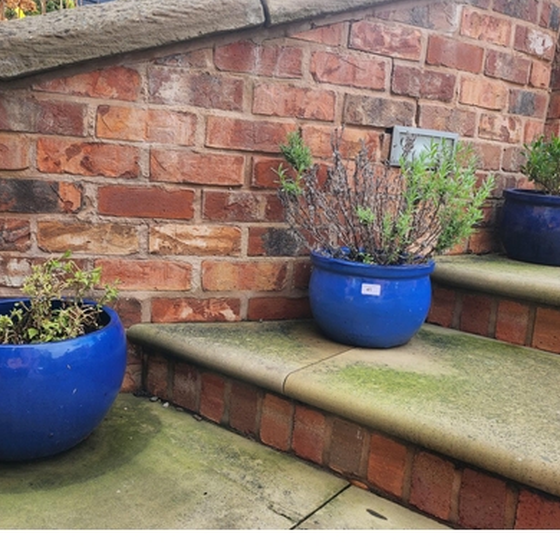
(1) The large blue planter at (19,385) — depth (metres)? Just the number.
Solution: 1.62
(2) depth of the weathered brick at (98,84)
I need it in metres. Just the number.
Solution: 1.93
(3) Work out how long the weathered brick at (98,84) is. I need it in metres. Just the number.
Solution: 0.23
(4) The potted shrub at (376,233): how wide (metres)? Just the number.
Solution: 0.46
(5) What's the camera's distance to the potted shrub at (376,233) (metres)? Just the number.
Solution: 1.96
